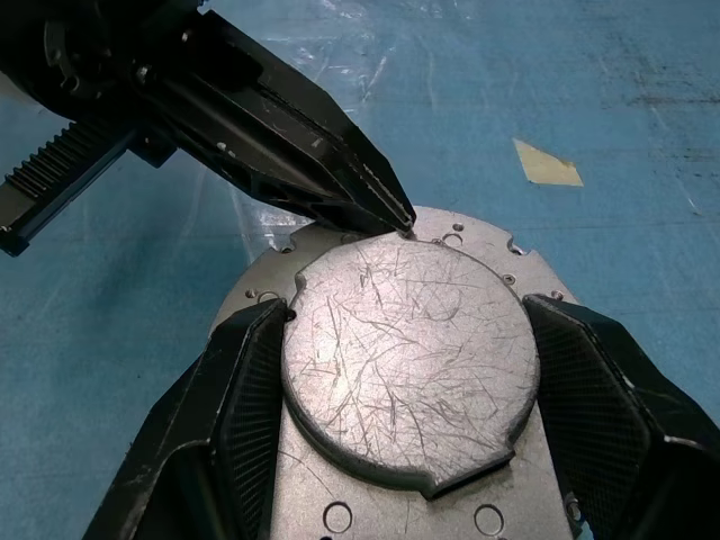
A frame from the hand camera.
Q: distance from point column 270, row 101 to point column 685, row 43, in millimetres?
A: 272 mm.
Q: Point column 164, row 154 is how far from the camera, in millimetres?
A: 130 mm.
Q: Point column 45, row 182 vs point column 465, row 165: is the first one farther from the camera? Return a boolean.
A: False
